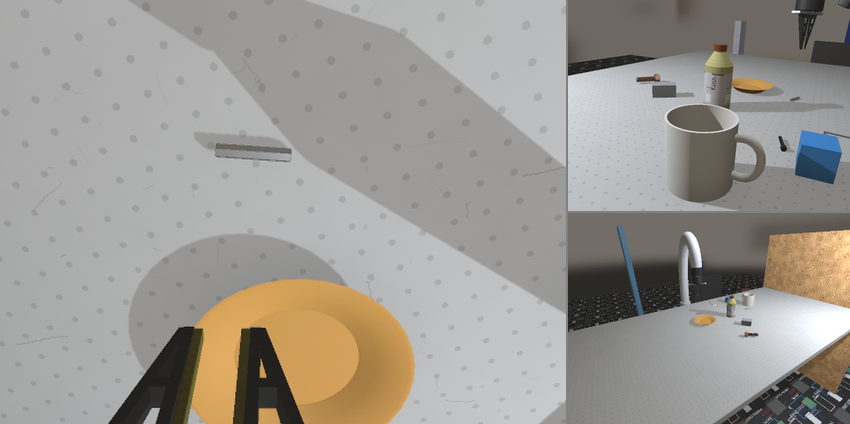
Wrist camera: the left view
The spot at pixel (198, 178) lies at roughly 0.251 m from the camera.
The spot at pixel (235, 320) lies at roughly 0.279 m from the camera.
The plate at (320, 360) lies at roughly 0.302 m from the camera.
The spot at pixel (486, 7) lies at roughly 0.214 m from the camera.
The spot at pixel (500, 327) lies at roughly 0.296 m from the camera.
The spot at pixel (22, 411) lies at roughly 0.326 m from the camera.
